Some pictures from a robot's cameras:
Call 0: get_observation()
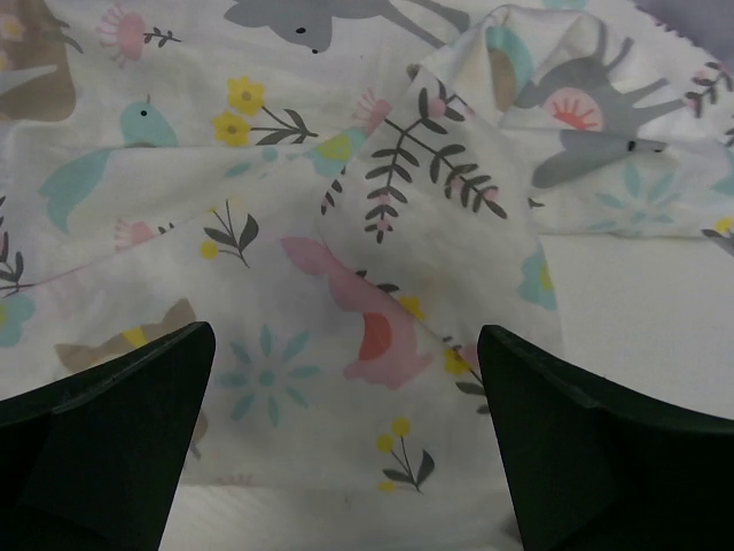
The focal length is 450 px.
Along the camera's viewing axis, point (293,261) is 20.3 cm out.
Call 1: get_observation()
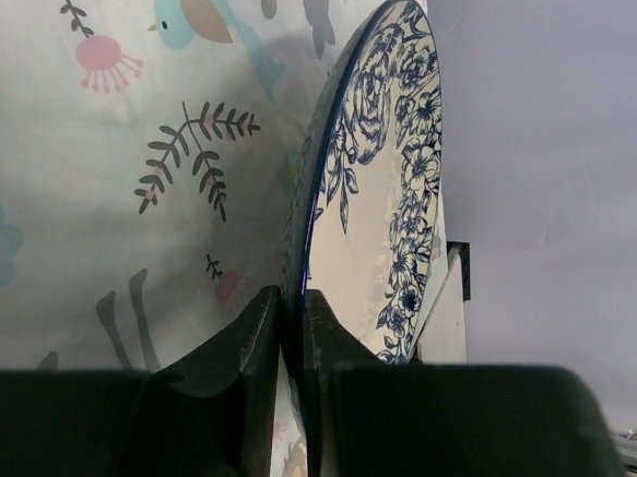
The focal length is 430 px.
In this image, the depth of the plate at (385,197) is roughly 24.2 cm.
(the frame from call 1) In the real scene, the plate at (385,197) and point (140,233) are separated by 13.9 cm, point to point.
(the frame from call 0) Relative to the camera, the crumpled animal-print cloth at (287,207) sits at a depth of 20.5 cm.
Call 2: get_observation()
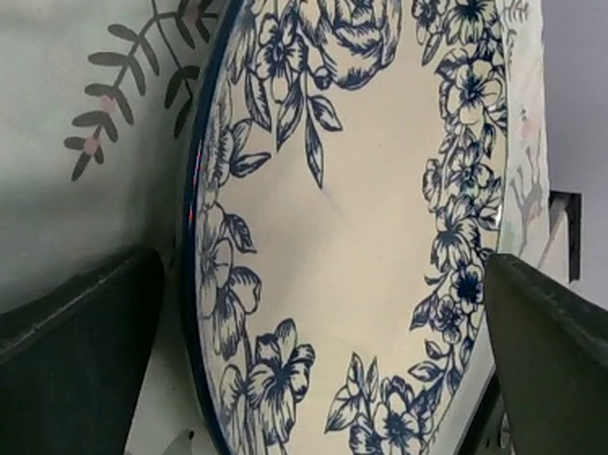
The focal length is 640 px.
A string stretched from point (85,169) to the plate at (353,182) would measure 10.6 cm.
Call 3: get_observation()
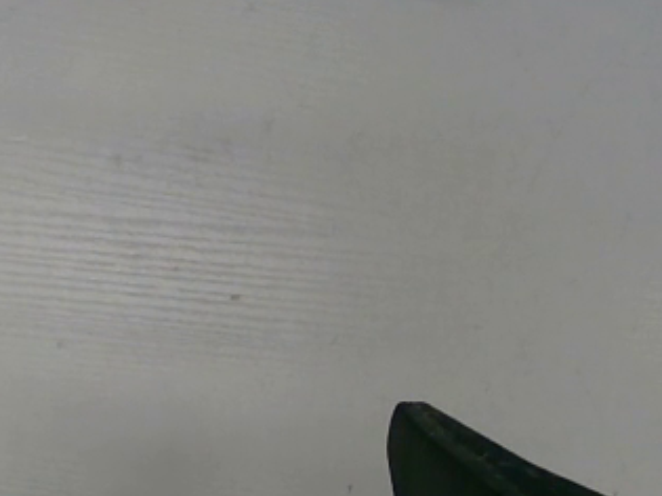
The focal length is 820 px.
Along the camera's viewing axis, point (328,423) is 34.2 cm out.
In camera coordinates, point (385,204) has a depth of 35.8 cm.
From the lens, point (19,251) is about 32.4 cm away.
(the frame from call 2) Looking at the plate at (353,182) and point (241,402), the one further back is the plate at (353,182).
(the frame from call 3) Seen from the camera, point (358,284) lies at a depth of 35.2 cm.
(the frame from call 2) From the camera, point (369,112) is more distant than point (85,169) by 8.8 cm.
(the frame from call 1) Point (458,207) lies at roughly 56.9 cm from the camera.
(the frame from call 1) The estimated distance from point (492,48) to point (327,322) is 45.7 cm.
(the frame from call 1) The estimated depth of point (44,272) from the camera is 12.0 cm.
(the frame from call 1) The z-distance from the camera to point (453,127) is 51.8 cm.
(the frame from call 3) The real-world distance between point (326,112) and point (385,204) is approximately 4.6 cm.
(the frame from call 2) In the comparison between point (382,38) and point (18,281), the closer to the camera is point (18,281).
